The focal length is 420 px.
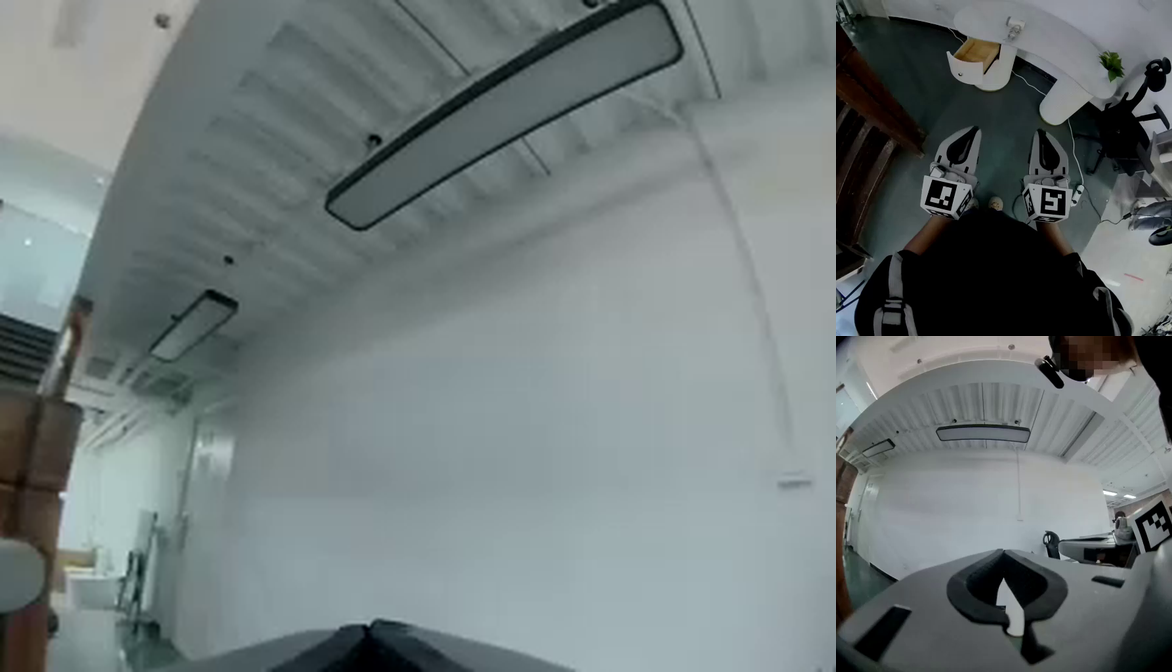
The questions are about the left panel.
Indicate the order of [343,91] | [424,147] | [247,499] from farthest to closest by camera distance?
[247,499] → [343,91] → [424,147]

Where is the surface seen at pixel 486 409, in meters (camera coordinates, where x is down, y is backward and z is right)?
(0.269, -1.568, 0.260)

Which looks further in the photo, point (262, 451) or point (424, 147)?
point (262, 451)

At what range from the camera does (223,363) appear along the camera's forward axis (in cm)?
355.5

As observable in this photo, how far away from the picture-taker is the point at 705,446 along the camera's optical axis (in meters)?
1.02

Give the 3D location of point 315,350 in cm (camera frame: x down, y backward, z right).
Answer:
(8.1, -261.8, -64.4)

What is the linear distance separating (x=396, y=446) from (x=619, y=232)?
1228mm

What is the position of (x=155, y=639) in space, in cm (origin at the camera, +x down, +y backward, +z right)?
(269.6, -277.0, -235.7)

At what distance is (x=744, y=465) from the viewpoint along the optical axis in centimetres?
93.4

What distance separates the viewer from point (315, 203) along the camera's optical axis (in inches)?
81.69

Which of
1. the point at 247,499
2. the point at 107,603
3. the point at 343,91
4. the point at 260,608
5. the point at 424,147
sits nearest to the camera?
the point at 424,147

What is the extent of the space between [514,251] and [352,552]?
149.8 cm

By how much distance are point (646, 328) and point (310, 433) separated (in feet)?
5.86

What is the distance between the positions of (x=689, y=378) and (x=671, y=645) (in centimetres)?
72.5

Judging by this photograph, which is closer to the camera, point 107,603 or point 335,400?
point 335,400

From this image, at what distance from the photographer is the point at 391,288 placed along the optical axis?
230.1cm

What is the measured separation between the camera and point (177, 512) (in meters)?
3.33

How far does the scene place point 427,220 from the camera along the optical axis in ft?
7.15

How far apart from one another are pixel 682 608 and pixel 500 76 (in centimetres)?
146.4

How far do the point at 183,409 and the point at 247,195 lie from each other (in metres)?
3.11

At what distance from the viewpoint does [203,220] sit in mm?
2150

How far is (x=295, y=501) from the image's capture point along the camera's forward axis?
2163 mm

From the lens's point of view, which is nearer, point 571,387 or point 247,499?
point 571,387
